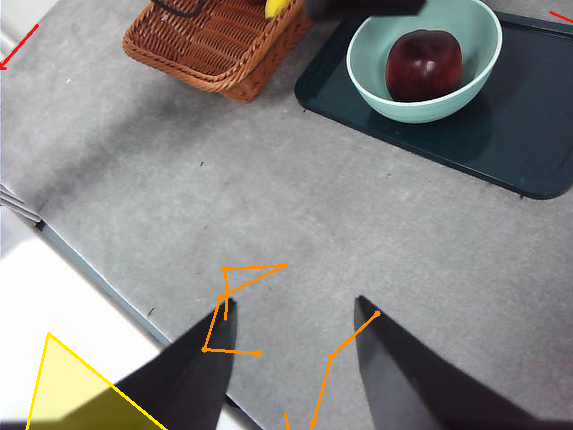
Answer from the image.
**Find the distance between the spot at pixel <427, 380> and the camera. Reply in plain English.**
The image puts the spot at pixel <427, 380> at a depth of 7.7 cm.

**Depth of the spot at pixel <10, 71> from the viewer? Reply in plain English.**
The spot at pixel <10, 71> has a depth from the camera of 64.1 cm.

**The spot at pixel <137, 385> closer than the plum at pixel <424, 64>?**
yes

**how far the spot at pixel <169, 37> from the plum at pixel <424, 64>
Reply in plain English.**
Taking depth into account, the spot at pixel <169, 37> and the plum at pixel <424, 64> are 32.9 cm apart.

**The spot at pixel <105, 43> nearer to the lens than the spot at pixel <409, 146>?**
no

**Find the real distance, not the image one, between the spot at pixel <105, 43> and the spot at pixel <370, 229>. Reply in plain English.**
The straight-line distance between the spot at pixel <105, 43> and the spot at pixel <370, 229> is 49.0 cm.

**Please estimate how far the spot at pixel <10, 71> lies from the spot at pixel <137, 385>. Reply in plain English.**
The distance separating the spot at pixel <10, 71> and the spot at pixel <137, 385> is roughly 75.1 cm.

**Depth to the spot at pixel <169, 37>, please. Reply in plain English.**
The z-distance from the camera to the spot at pixel <169, 37> is 49.8 cm.

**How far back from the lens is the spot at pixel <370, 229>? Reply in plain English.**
The spot at pixel <370, 229> sits 33.8 cm from the camera.

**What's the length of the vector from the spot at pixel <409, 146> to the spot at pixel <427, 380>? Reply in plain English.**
A string stretched from the spot at pixel <409, 146> to the spot at pixel <427, 380> would measure 30.0 cm.

